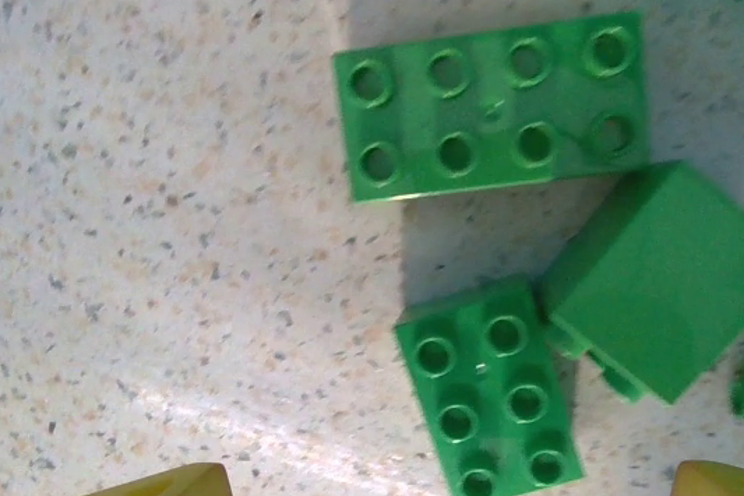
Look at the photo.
Input: To carry the green brick at <670, 268> over to the green lego at <528, 104>, should the arm head toward the right side of the frame?
Output: no
Input: If a text caption were centered exactly between the green brick at <670, 268> and the green lego at <528, 104>, on which side of the caption would the green lego at <528, 104> be: right or left?
Output: left
